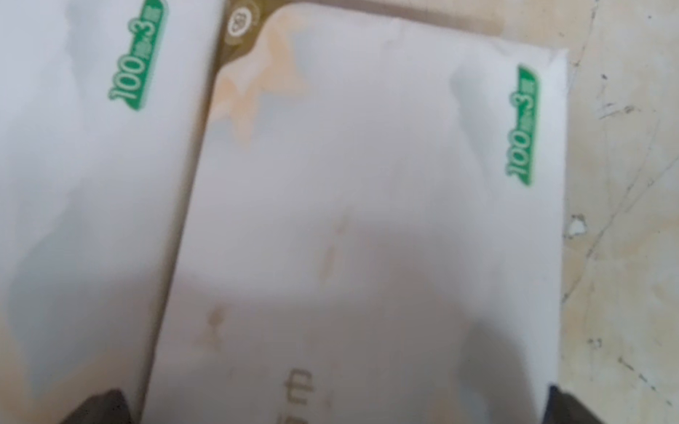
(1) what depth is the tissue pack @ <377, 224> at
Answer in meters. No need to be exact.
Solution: 0.11 meters
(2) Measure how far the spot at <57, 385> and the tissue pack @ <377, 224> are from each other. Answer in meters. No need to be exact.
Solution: 0.07 meters
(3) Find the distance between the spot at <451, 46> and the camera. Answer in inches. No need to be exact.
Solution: 5 inches
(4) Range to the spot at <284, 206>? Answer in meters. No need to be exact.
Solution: 0.11 meters
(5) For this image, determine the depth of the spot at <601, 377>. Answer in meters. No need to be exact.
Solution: 0.17 meters
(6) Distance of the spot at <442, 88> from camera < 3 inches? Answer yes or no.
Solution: no
